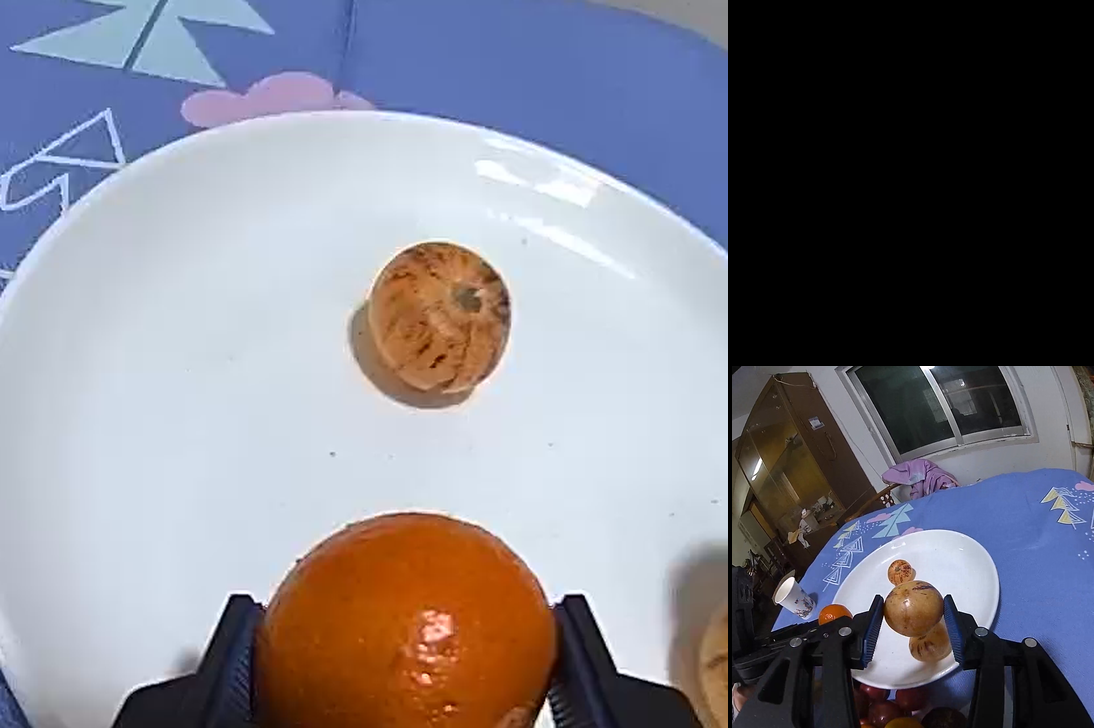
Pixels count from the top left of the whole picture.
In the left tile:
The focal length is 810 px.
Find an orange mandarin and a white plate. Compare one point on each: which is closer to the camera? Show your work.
Orange mandarin: at (405, 668), depth ~ 9.5 cm
White plate: at (182, 395), depth ~ 19.4 cm
Comparison: 9.5 < 19.4
Answer: orange mandarin
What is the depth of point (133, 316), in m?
0.194
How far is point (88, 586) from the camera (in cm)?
15.1
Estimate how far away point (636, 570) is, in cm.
20.6
